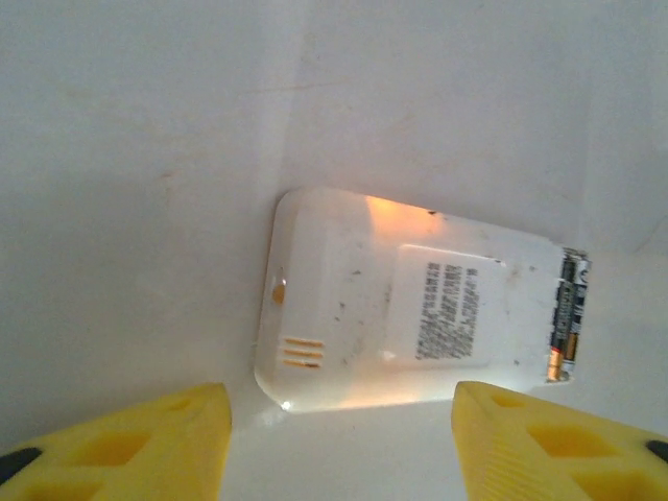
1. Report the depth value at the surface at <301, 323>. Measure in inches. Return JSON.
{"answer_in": 3.4}
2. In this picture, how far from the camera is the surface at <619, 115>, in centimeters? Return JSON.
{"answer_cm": 17.7}
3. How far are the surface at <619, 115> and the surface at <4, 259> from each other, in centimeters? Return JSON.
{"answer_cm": 22.0}
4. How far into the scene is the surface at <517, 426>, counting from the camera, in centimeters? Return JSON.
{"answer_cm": 6.9}
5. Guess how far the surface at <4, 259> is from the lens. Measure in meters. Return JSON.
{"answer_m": 0.075}
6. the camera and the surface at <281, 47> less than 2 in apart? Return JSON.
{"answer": false}
